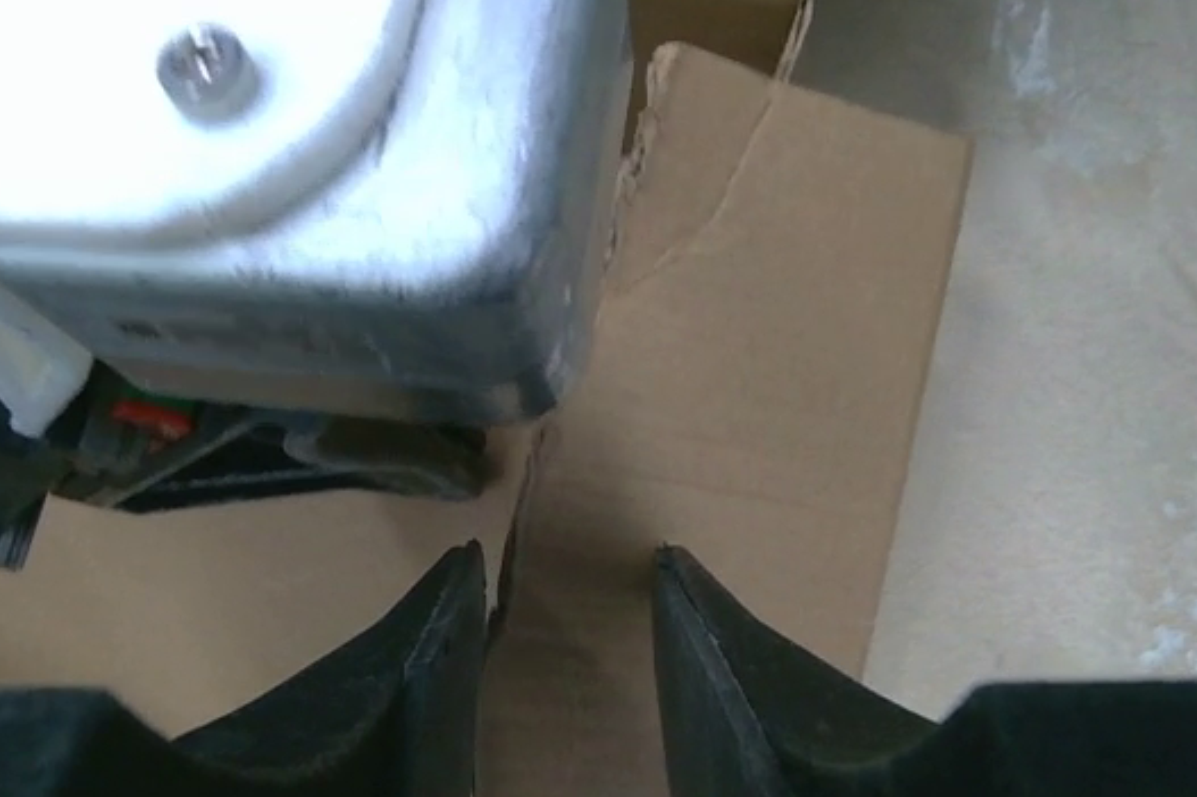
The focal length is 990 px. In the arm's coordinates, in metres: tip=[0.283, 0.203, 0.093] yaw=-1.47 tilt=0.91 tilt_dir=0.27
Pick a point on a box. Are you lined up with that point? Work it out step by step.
Box: at (727, 441)
Where the gripper would land, going straight down: (577, 536)
Offset right in the image ≈ 0.023 m
Offset up in the image ≈ 0.015 m
Image right, in the arm's axes = (cos(yaw), sin(yaw)) = (cos(-1.47), sin(-1.47)) = (0.101, -0.995)
Image up, in the arm's axes = (-sin(yaw), cos(yaw)) = (0.995, 0.101)
Move = offset right * image right + offset up * image up = 0.023 * (0.101, -0.995) + 0.015 * (0.995, 0.101) = (0.017, -0.021) m
Goal = tip + move = (0.283, 0.203) + (0.017, -0.021) = (0.300, 0.182) m
Length of the move = sqrt(0.017^2 + (-0.021)^2) = 0.027 m
Lined up (within 0.02 m)? 0.027 >= 0.02, so no
